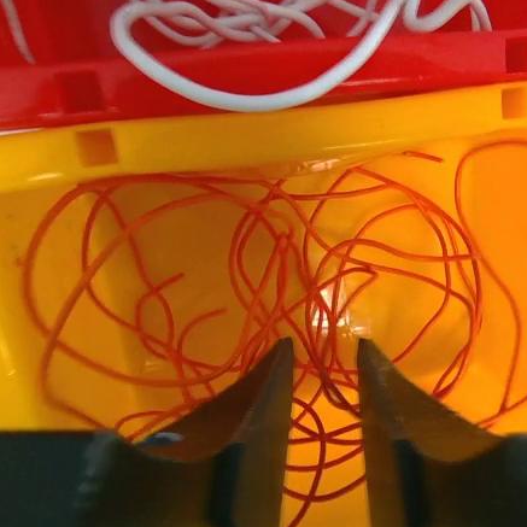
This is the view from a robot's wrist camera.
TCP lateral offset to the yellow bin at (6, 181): left: 5.9 cm
